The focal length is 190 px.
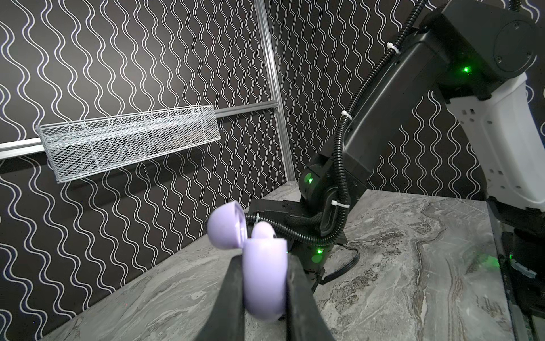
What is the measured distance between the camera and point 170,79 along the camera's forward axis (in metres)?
0.666

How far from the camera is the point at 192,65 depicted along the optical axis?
723 mm

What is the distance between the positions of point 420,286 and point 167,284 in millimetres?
570

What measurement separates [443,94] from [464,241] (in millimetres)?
345

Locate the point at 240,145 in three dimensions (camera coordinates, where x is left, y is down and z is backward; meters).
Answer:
(0.124, -0.064, -0.874)

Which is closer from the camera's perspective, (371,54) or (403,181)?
(371,54)

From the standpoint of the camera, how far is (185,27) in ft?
2.309

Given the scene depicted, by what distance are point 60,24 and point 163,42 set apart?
0.809ft

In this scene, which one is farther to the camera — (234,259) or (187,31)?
(187,31)

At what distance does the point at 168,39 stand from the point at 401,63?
725 mm

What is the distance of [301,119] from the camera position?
95.7 cm

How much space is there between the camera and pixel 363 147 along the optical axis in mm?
240

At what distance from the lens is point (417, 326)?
11.70 inches

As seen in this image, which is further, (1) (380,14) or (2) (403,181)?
(2) (403,181)

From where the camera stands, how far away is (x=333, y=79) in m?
0.781

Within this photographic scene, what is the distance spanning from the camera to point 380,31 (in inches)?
24.58

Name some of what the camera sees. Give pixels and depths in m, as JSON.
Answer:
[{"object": "hinged-open lilac plastic charging case", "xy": [263, 283], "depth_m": 0.074}]

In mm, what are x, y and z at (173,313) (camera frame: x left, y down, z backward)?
(203, 310, -411)
